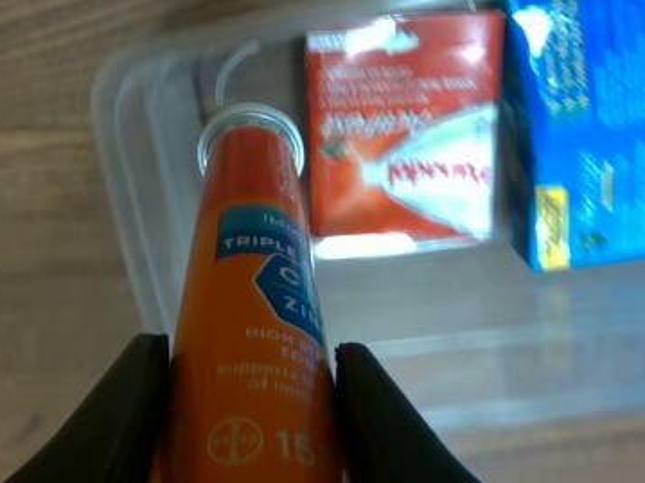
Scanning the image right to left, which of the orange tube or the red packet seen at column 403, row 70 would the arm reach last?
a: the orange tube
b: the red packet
a
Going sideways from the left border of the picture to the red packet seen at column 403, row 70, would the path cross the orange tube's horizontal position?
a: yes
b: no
a
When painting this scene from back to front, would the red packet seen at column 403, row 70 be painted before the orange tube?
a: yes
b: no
a
